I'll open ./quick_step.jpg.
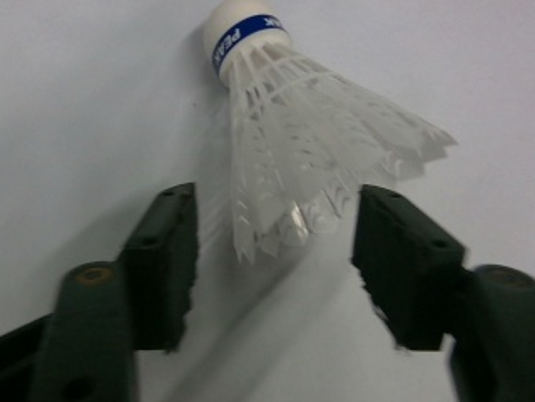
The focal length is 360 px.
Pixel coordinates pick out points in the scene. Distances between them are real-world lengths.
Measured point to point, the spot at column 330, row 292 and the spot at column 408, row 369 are 4 centimeters apart.
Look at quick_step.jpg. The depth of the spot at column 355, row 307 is 13 centimeters.
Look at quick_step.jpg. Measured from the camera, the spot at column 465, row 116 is 15 centimeters away.
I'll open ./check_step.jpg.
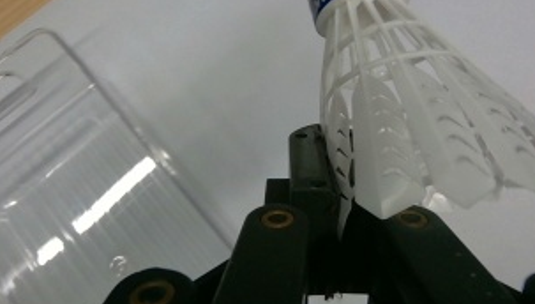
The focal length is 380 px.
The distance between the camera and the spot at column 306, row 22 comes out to 30 centimeters.
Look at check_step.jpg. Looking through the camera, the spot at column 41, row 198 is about 28 centimeters away.
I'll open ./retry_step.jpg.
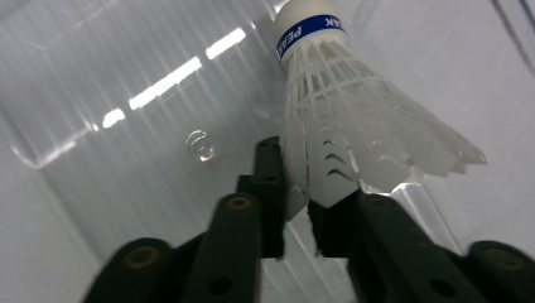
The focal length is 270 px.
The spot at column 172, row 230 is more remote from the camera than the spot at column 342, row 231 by 5 centimeters.
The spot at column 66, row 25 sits 12 centimeters from the camera.
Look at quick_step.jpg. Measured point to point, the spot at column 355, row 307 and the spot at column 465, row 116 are 9 centimeters apart.
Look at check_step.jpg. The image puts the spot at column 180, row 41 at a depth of 30 centimeters.
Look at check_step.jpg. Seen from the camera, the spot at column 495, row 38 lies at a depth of 29 centimeters.
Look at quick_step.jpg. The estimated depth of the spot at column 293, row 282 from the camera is 13 centimeters.
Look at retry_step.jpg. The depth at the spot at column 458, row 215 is 12 centimeters.
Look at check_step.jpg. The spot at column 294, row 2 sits 30 centimeters from the camera.
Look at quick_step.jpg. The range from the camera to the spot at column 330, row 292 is 13 centimeters.
